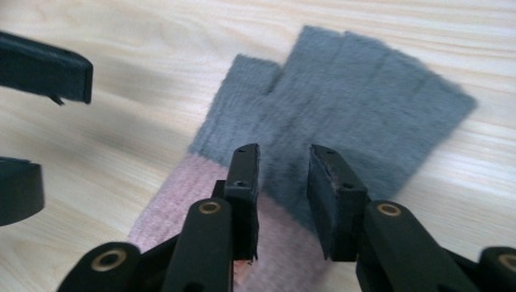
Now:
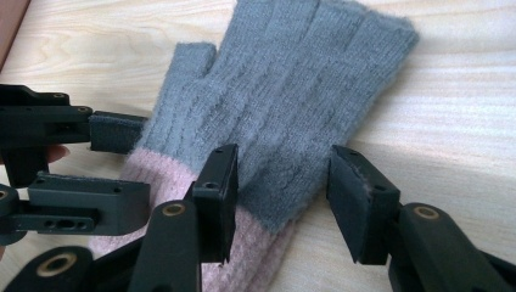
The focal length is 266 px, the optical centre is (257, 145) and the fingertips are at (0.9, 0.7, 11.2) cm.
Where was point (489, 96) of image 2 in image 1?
out of view
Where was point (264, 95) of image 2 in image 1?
[331, 128]
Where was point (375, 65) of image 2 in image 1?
[437, 120]
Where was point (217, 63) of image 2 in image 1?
[282, 84]
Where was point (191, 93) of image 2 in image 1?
[256, 108]
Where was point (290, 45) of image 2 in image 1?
[357, 85]
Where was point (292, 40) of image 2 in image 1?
[359, 81]
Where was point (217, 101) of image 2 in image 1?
[287, 123]
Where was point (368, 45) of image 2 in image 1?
[431, 102]
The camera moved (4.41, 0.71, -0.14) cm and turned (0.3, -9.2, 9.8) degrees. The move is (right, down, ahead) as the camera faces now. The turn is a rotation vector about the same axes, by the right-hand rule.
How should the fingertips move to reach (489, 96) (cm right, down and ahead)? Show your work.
In image 1: out of view, so can't triangulate
Depth ~ 10.1 cm
Right of the camera = (x - centre x) * depth / focal length = (489 - 257) * 10.1 / 266 = 8.8 cm
Down from the camera = (y - centre y) * depth / focal length = (96 - 145) * 10.1 / 266 = -1.9 cm
Offset = (right, down, depth) - fingertips = (8.8, -1.9, 10.1) - (0.9, 0.7, 11.2) = (7.9, -2.6, -1.1) cm
Would closing now pinch that exact spot? no
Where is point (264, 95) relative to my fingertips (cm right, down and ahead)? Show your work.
In image 1: (331, 128)
Lens distortion: small
With the camera's turn undone = (331, 128) rotated by (-0.3, 9.2, -9.8) degrees = (375, 112)
Shift in x = 375 - 264 = 111 px
Pixels from centre = 375 - 257 = 118 px
Depth = (focal length * move right - pixels from centre * move ahead) / shift = (266 * 4.41 - 118 * (-0.14)) / 111 = (1173.06 - (-16.52)) / 111 = 1189.58 / 111 = 10.7 cm
Right of the camera = (x - centre x) * depth / focal length = (264 - 257) * 10.7 / 266 = 0.3 cm
Down from the camera = (y - centre y) * depth / focal length = (95 - 145) * 10.7 / 266 = -2.0 cm
Offset = (right, down, depth) - fingertips = (0.3, -2.0, 10.7) - (0.9, 0.7, 11.2) = (-0.6, -2.7, -0.5) cm
Would closing now pinch that exact spot? no
